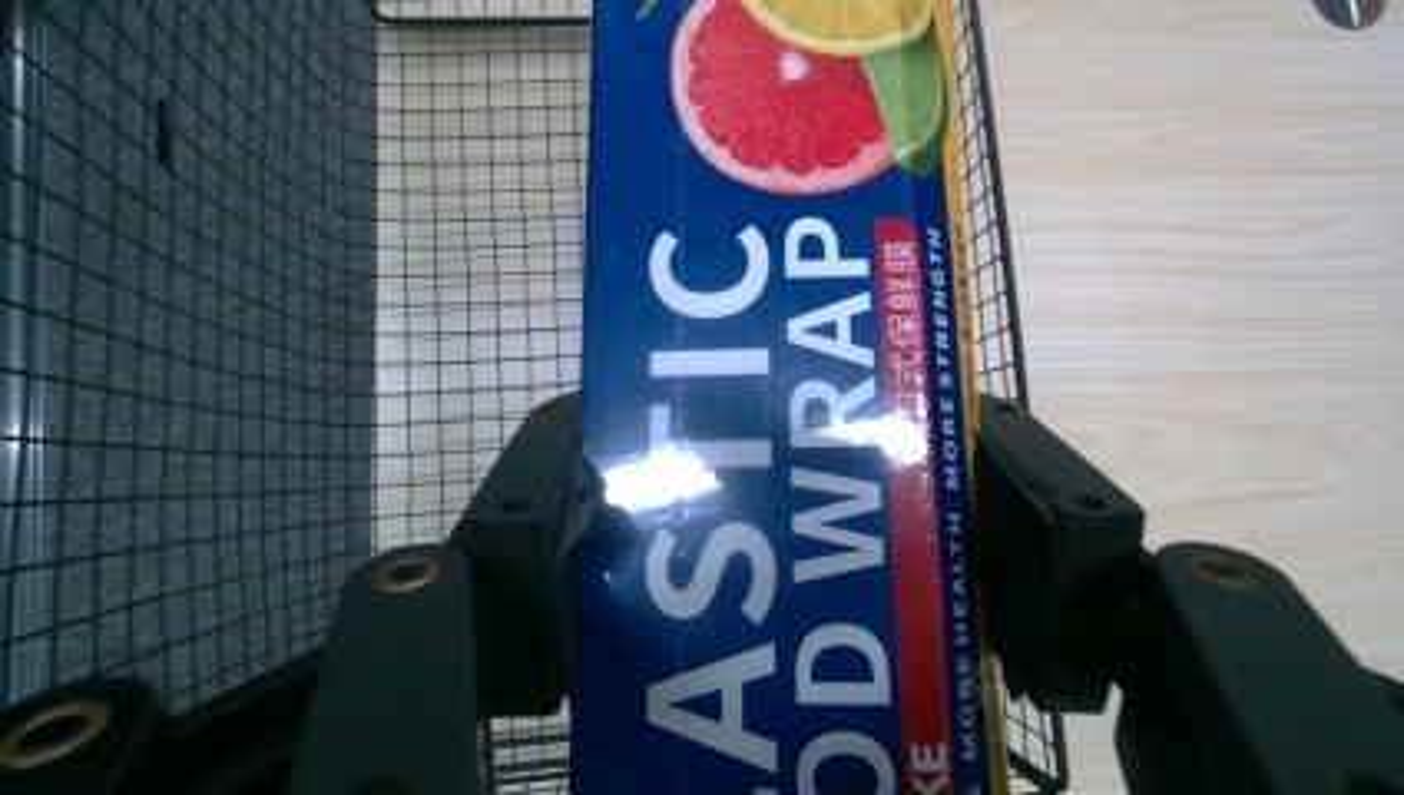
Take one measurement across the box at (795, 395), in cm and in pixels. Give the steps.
Physical size ≈ 4.5 cm
Edges: (584, 398), (971, 394)
Size in pixels = √((971 - 584)² + (398 - 394)²) = 387 px
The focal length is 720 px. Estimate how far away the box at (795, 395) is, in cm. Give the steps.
Distance = focal length · physical size / size in pixels = 720 · 4.5 / 387 = 8.4 cm
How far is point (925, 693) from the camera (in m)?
0.08
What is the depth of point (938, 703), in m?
0.08
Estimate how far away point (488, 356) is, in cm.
35.1
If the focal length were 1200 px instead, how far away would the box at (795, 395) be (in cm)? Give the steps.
Distance = focal length · physical size / size in pixels = 1200 · 4.5 / 387 = 14.0 cm
